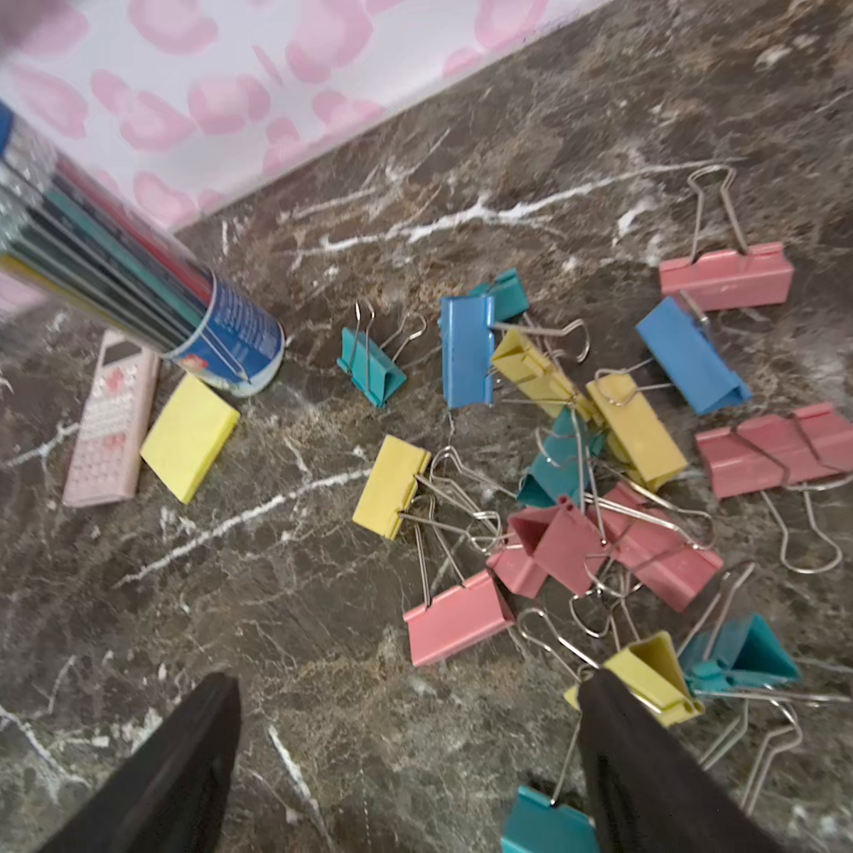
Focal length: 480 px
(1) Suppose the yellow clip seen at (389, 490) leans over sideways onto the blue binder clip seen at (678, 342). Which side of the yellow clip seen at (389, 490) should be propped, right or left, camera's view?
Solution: right
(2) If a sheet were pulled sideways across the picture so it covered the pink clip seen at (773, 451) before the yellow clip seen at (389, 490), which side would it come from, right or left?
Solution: right
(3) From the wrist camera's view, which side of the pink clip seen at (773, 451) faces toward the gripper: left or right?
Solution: left
